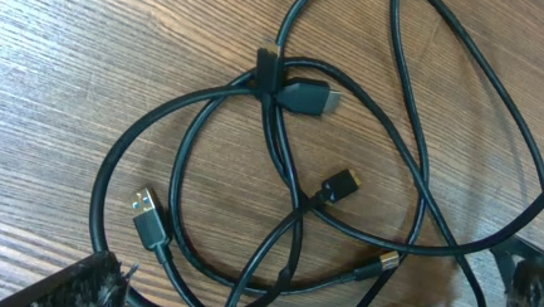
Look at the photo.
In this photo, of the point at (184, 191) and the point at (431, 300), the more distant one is the point at (431, 300).
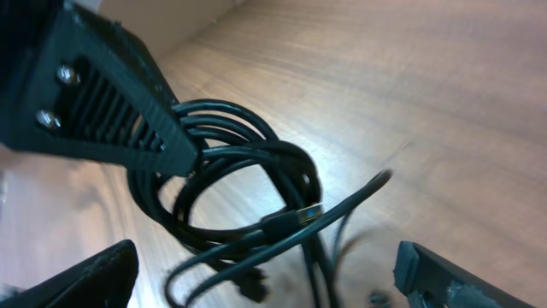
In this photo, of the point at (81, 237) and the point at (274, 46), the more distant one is the point at (274, 46).
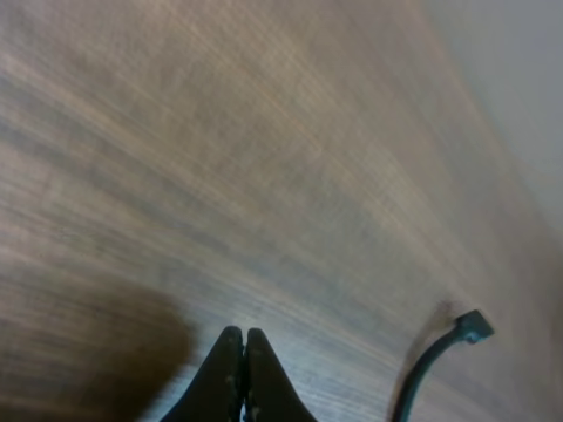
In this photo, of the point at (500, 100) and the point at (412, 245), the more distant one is the point at (500, 100).
